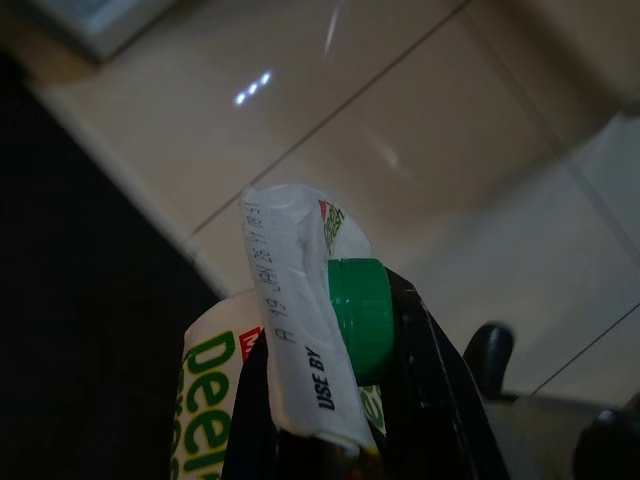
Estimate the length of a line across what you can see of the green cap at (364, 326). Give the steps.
Actual span ≈ 2.5 cm
Edge pixels: (356, 258), (371, 385)
Span in pixels = √((371 − 356)² + (385 − 258)²) = 128 px
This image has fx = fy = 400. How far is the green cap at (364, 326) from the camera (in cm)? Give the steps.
Distance = focal length × actual span / span in pixels = 400 × 2.5 / 128 = 7.8 cm
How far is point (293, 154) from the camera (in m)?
0.61
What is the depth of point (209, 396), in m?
0.12
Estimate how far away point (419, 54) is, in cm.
62.0
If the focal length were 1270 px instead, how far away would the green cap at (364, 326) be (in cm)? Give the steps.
Distance = focal length × actual span / span in pixels = 1270 × 2.5 / 128 = 24.8 cm
